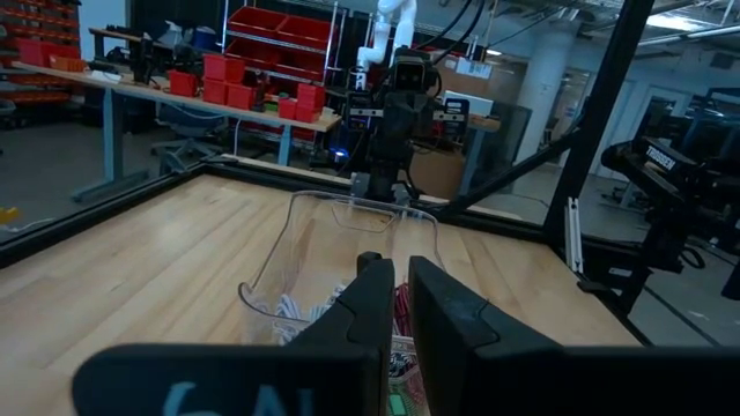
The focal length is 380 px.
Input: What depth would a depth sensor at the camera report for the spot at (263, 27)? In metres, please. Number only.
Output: 3.65
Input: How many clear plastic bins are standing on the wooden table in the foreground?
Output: One clear bin.
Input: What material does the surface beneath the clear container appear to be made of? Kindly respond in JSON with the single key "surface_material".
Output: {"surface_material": "wood"}
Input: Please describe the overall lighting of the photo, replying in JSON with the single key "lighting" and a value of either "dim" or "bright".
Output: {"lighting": "dim"}
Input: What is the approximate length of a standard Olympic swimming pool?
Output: A standard Olympic swimming pool is 50 metres long.
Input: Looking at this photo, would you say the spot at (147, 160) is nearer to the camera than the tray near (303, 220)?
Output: nope
